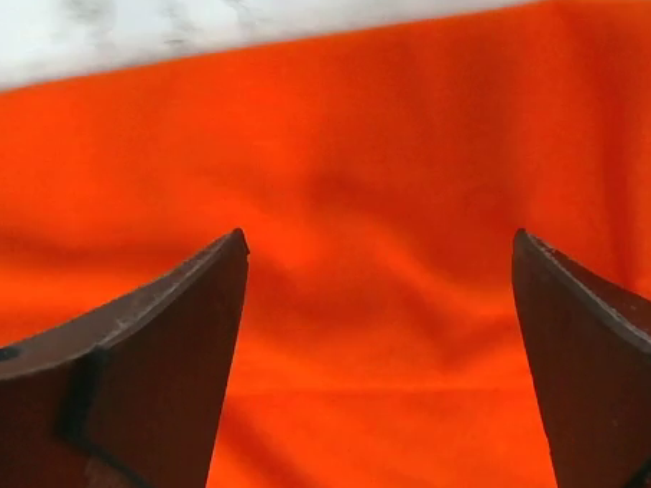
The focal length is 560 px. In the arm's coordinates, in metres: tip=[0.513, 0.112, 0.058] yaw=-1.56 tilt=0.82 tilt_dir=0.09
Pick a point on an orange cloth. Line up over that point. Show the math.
Orange cloth: pixel (380, 161)
Where the gripper would land: (389, 223)
Offset right in the picture ≈ -0.004 m
Offset up in the picture ≈ 0.021 m
Picture right, in the arm's axes = (cos(yaw), sin(yaw)) = (cos(-1.56), sin(-1.56)) = (0.011, -1.000)
Picture up, in the arm's axes = (-sin(yaw), cos(yaw)) = (1.000, 0.011)
Move = offset right * picture right + offset up * picture up = -0.004 * (0.011, -1.000) + 0.021 * (1.000, 0.011) = (0.021, 0.004) m
Goal = tip + move = (0.513, 0.112) + (0.021, 0.004) = (0.534, 0.116) m
Length of the move = sqrt(0.021^2 + 0.004^2) = 0.021 m
Already lined up (within 0.02 m)? 0.021 >= 0.02, so no
